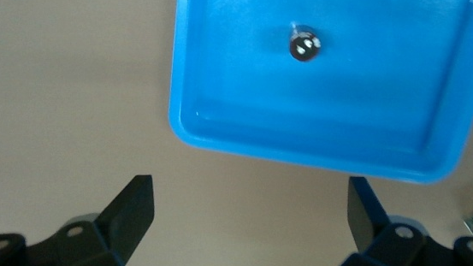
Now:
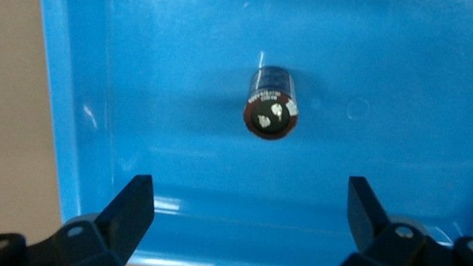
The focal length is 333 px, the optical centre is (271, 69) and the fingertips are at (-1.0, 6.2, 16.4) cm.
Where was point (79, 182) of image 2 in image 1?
[182, 87]
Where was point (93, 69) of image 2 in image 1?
[197, 22]
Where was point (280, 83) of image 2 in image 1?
[309, 31]
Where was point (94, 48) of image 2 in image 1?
[199, 9]
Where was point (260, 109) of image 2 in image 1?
[299, 43]
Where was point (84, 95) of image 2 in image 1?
[191, 37]
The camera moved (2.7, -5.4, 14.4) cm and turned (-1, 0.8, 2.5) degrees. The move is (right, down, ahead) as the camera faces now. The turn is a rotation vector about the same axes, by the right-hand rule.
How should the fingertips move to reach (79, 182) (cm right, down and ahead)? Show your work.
Match in image 1: (182, 87)
Lens distortion: small
With the camera's turn undone = (182, 87) rotated by (1, -0.8, -2.5) degrees = (178, 85)
Shift in x = 178 − 79 = 99 px
Pixels from centre = 178 − 271 = -93 px
Depth = (focal length × move right − pixels from centre × move ahead) ÷ shift = (333 × 2.7 − (-93) × 14.4) ÷ 99 = (899.1 − (-1339.2)) ÷ 99 = 2238.3 ÷ 99 = 22.6 cm
Right of the camera ≈ -13.2 cm
Down from the camera ≈ 7.8 cm
Offset = (right, down, depth) − fingertips = (-13.2, 7.8, 22.6) − (-1.0, 6.2, 16.4) = (-12.2, 1.6, 6.2) cm
Is that point where the fingertips would close? no
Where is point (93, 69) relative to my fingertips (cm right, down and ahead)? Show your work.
Match in image 1: (197, 22)
Lens distortion: small
With the camera's turn undone = (197, 22) rotated by (1, -0.8, -2.5) degrees = (190, 19)
Shift in x = 190 − 93 = 97 px
Pixels from centre = 190 − 271 = -81 px
Depth = (focal length × move right − pixels from centre × move ahead) ÷ shift = (333 × 2.7 − (-81) × 14.4) ÷ 97 = (899.1 − (-1166.4)) ÷ 97 = 2065.5 ÷ 97 = 21.3 cm
Right of the camera = (x − centre x) × depth ÷ focal length = (93 − 271) × 21.3 ÷ 333 = -11.4 cm
Down from the camera = (y − centre y) × depth ÷ focal length = (69 − 69) × 21.3 ÷ 333 = 0.0 cm
Offset = (right, down, depth) − fingertips = (-11.4, 0.0, 21.3) − (-1.0, 6.2, 16.4) = (-10.4, -6.2, 4.9) cm
Is that point where the fingertips would close? no
